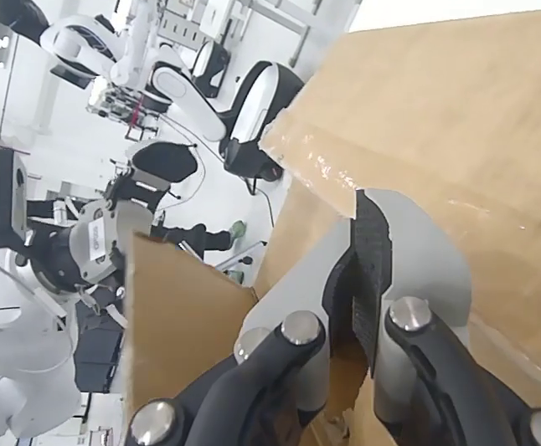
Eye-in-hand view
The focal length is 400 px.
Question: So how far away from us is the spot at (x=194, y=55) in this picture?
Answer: Somewhere near 3.801 m.

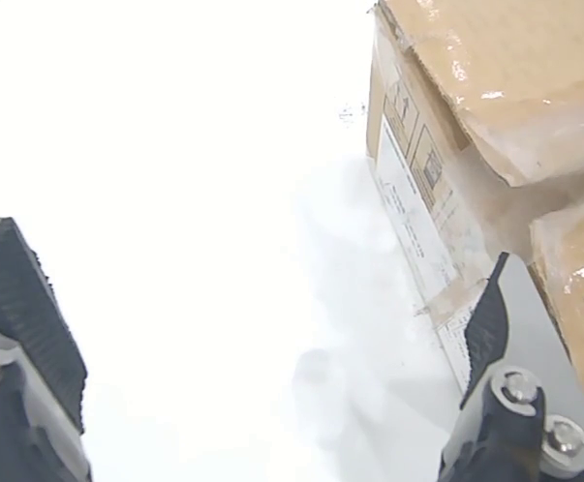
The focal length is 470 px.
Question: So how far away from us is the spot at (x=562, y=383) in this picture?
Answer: Somewhere near 0.091 m.

